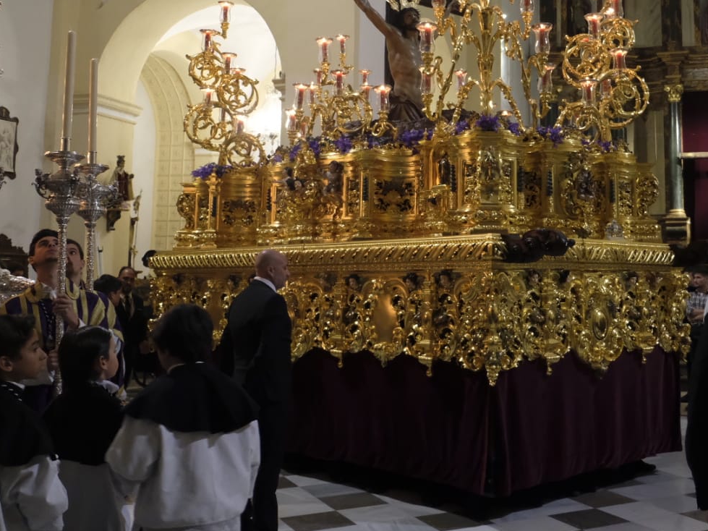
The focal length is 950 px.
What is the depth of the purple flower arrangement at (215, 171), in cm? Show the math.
Endpoints: (191, 174), (233, 166)
True span ≈ 33.1 cm
Apparent span = √((233 - 191)² + (174 - 166)²) = 43 px
Distance = focal length · true span / apparent span = 950 · 33.1 / 43 = 731.3 cm
